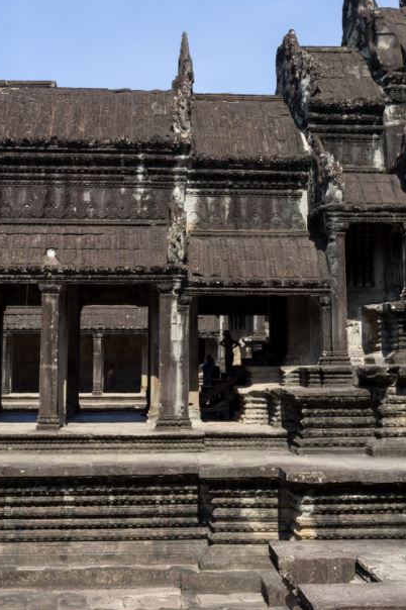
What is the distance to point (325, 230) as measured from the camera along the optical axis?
13.3 meters

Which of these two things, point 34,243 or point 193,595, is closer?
point 193,595

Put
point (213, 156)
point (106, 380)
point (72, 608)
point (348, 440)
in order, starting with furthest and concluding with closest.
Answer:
point (106, 380) → point (213, 156) → point (348, 440) → point (72, 608)

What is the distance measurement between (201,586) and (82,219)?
21.0 feet

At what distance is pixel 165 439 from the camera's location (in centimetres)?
1206

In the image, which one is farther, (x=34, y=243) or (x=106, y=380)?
(x=106, y=380)

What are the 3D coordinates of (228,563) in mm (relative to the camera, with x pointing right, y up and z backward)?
(292, -2944, -9556)

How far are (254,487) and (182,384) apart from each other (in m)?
2.94

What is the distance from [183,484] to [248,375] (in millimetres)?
6211

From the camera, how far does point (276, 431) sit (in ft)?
41.2

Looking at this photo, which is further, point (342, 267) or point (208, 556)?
point (342, 267)

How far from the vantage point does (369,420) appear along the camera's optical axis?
459 inches

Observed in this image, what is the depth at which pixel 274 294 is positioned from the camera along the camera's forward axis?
1297 cm

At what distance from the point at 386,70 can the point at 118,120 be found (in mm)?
4994

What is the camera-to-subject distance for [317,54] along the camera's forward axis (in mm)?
15622

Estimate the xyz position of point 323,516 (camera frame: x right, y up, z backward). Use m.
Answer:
(1.36, -2.37, -9.38)

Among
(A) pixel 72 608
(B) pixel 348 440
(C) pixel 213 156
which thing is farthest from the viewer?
(C) pixel 213 156

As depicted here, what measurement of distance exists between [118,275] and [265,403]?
418 cm

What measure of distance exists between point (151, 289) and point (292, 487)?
18.6 feet

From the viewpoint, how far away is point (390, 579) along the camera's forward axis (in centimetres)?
541

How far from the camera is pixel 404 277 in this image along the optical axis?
551 inches

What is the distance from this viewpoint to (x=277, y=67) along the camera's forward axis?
663 inches

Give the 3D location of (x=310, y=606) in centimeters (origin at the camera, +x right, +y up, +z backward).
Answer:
(60, -168, -468)
